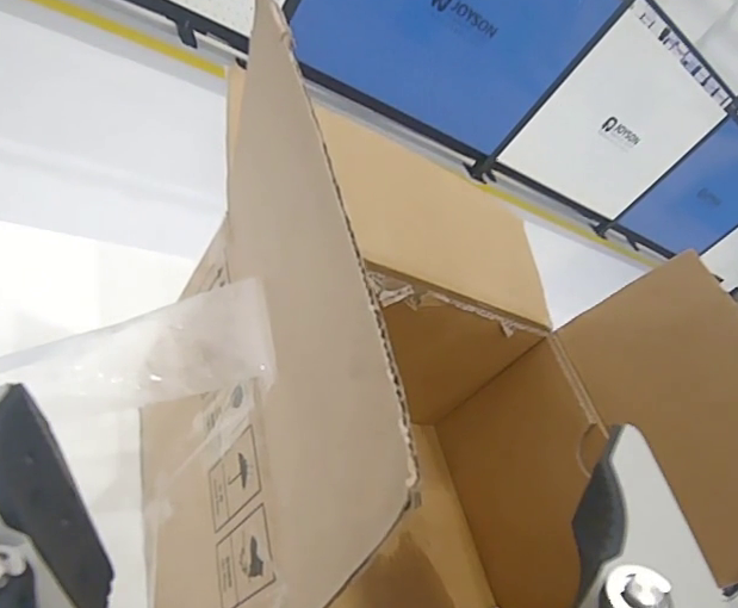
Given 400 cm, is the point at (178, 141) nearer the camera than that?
yes
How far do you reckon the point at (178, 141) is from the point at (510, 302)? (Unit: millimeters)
1659 mm
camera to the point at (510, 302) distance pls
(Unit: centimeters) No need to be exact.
49 cm
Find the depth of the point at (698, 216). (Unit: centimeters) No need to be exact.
446 cm
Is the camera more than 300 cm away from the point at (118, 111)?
no
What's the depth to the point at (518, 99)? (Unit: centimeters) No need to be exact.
320 cm
